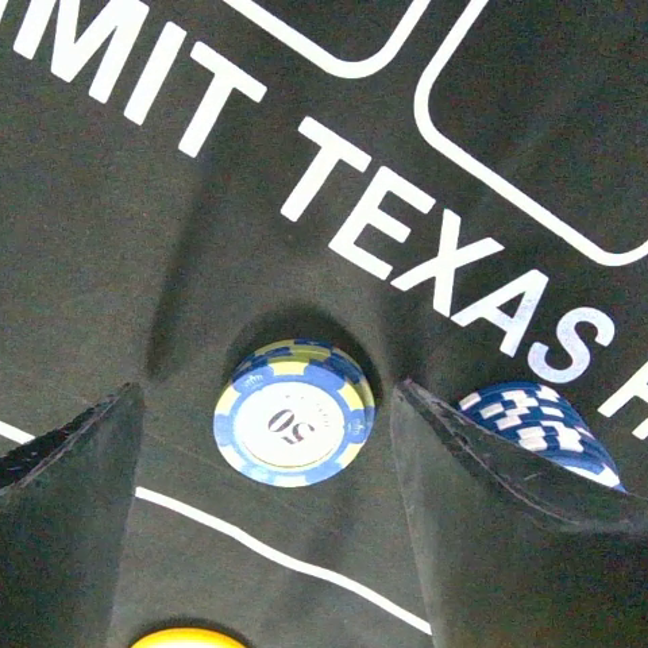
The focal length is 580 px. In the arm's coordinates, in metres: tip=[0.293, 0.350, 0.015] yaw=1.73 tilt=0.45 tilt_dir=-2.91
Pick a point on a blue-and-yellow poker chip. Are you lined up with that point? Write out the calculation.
Blue-and-yellow poker chip: pixel (293, 412)
Where the gripper would land: (265, 394)
Offset right in the image ≈ 0.006 m
Offset up in the image ≈ -0.004 m
Image right, in the arm's axes = (cos(yaw), sin(yaw)) = (cos(1.73), sin(1.73)) = (-0.159, 0.987)
Image up, in the arm's axes = (-sin(yaw), cos(yaw)) = (-0.987, -0.159)
Move = offset right × image right + offset up × image up = 0.006 × (-0.159, 0.987) + (-0.004) × (-0.987, -0.159) = (0.003, 0.007) m
Goal = tip + move = (0.293, 0.350) + (0.003, 0.007) = (0.296, 0.357) m
Distance to move = √(0.003² + 0.007²) = 0.008 m
Lined up (within 0.02 m)? 0.008 < 0.02, so yes
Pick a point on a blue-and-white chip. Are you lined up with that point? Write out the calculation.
Blue-and-white chip: pixel (533, 420)
Where the gripper would land: (265, 394)
Offset right in the image ≈ 0.065 m
Offset up in the image ≈ -0.002 m
Image right, in the arm's axes = (cos(yaw), sin(yaw)) = (cos(1.73), sin(1.73)) = (-0.159, 0.987)
Image up, in the arm's axes = (-sin(yaw), cos(yaw)) = (-0.987, -0.159)
Move = offset right × image right + offset up × image up = 0.065 × (-0.159, 0.987) + (-0.002) × (-0.987, -0.159) = (-0.008, 0.064) m
Goal = tip + move = (0.293, 0.350) + (-0.008, 0.064) = (0.285, 0.414) m
Distance to move = √((-0.008)² + 0.064²) = 0.064 m
Lined up (within 0.02 m)? 0.064 ≥ 0.02, so no
